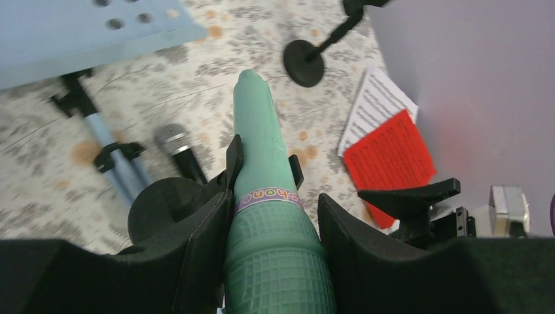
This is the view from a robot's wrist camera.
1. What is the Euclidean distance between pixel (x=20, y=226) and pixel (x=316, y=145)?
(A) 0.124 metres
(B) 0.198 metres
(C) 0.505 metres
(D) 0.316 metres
C
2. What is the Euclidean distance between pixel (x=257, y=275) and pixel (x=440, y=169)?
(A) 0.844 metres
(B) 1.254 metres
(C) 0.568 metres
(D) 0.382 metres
A
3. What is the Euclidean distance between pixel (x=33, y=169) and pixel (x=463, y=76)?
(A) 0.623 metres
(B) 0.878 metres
B
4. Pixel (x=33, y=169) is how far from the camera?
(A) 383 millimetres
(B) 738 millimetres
A
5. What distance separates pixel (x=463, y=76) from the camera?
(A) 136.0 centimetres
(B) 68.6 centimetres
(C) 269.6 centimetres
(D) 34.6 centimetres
B
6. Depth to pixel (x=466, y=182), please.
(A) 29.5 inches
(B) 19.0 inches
A
